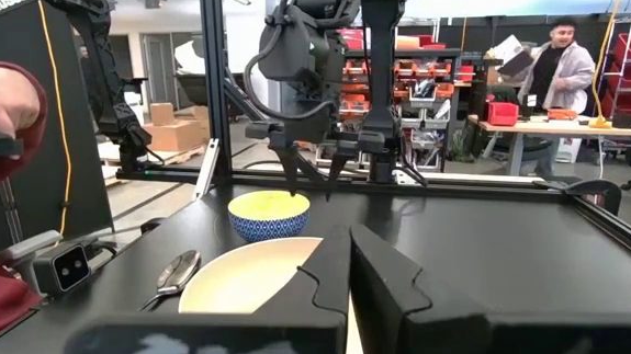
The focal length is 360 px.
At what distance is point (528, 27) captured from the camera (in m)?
3.544

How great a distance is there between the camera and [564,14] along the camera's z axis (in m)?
3.598

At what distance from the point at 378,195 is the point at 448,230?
186mm

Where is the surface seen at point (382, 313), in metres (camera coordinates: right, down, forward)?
(0.013, 0.027, 0.070)

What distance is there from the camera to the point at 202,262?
1.533ft

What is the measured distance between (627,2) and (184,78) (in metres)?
4.773

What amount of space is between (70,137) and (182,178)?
1.599 m

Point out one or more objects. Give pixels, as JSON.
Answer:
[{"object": "person", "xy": [558, 55]}, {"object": "red sleeve", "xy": [35, 128]}]

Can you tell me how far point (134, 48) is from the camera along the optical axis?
4.535m

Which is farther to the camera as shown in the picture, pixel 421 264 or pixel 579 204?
pixel 579 204

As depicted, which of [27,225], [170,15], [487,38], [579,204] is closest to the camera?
[579,204]

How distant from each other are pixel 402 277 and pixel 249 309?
0.326 meters

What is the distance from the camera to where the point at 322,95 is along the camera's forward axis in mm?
431

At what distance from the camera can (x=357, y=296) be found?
8.6cm

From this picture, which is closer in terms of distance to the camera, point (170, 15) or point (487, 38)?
point (487, 38)

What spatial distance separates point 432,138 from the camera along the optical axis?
212.3cm

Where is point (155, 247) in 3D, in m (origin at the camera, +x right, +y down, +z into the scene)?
(-0.231, 0.101, 0.507)

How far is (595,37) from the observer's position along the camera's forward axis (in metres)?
3.467
